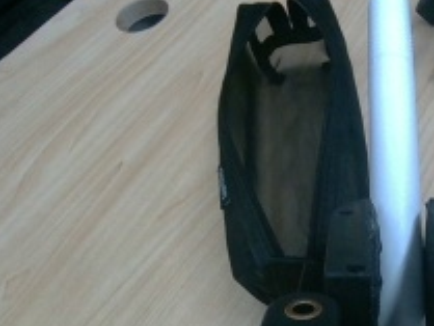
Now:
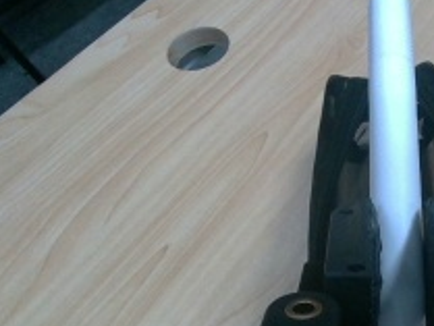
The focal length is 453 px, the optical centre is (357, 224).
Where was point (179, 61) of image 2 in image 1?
[128, 28]
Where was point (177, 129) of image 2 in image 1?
[127, 77]
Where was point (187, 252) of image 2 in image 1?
[139, 164]
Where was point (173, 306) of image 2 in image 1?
[128, 204]
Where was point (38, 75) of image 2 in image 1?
hidden
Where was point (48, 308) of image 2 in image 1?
[25, 218]
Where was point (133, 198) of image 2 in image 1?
[92, 131]
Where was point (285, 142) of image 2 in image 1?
[218, 76]
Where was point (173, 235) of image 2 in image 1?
[126, 154]
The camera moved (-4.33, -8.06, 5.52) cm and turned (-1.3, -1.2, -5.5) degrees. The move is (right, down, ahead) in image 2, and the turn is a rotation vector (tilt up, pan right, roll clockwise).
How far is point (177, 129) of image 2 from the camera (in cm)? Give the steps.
In image 1: (127, 77)
Lens distortion: small
Without the rotation = (127, 77) rotated by (1.3, 1.2, 5.5) degrees = (153, 46)
Disparity in y = 46 - 129 = -83 px
Pixels from centre = 46 - 224 = -178 px
Depth = (focal length × move down - pixels from centre × move ahead) / disparity = (453 × (-8.06) - (-178) × 5.52) / (-83) = (-3651.18 - (-982.56)) / (-83) = -2668.62 / (-83) = 32.2 cm
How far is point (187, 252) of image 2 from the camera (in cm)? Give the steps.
In image 1: (139, 164)
Lens distortion: small
Without the rotation = (139, 164) rotated by (1.3, 1.2, 5.5) degrees = (157, 134)
Disparity in y = 134 - 252 = -118 px
Pixels from centre = 134 - 224 = -90 px
Depth = (focal length × move down - pixels from centre × move ahead) / disparity = (453 × (-8.06) - (-90) × 5.52) / (-118) = (-3651.18 - (-496.8)) / (-118) = -3154.38 / (-118) = 26.7 cm
